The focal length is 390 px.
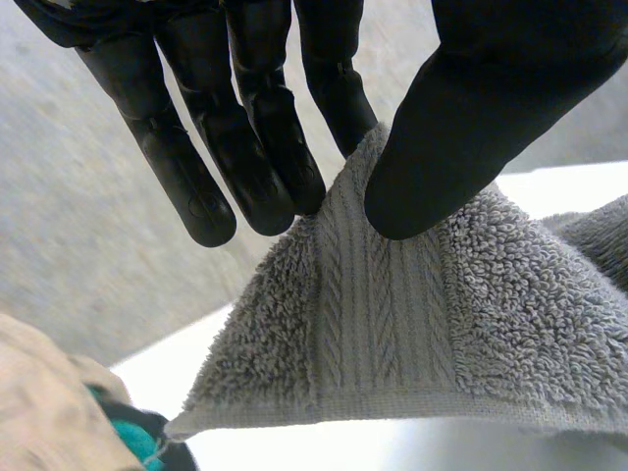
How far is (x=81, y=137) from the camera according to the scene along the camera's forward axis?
1.922ft

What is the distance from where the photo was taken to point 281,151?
140 millimetres

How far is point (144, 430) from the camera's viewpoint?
0.999 feet

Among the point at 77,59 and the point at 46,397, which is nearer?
the point at 46,397

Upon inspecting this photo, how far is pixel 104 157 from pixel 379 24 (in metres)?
0.614

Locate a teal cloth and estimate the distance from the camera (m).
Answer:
(132, 436), 0.291 m

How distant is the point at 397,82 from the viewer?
85.2 centimetres

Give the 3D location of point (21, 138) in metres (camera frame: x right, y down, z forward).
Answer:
(-0.425, -0.145, 0.552)

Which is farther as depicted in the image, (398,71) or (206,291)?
(398,71)

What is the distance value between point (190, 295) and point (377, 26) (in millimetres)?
672

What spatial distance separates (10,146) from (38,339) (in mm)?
363

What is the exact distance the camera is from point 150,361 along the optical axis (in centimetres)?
59.1

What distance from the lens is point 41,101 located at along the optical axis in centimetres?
55.9

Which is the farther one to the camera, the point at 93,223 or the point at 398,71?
the point at 398,71

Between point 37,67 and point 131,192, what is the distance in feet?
0.706

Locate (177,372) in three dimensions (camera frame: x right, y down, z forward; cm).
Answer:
(-18.8, 18.2, 52.2)

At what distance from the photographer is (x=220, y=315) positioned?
2.227ft

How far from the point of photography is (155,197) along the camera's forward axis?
0.641 m
